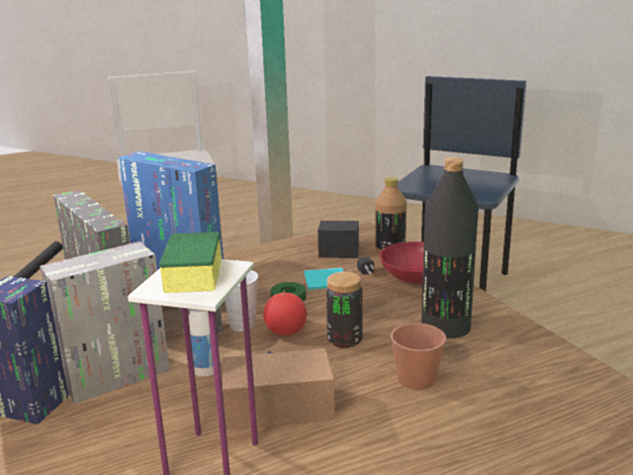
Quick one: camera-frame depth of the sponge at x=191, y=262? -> 761 millimetres.
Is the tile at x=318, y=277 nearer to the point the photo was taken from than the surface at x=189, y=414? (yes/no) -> No.
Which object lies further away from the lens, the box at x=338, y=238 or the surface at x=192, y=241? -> The box at x=338, y=238.
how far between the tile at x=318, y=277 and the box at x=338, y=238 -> 127 millimetres.
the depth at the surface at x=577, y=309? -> 2728 millimetres.
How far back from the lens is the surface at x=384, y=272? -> 1455 millimetres.
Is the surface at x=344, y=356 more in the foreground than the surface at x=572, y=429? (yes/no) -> No.
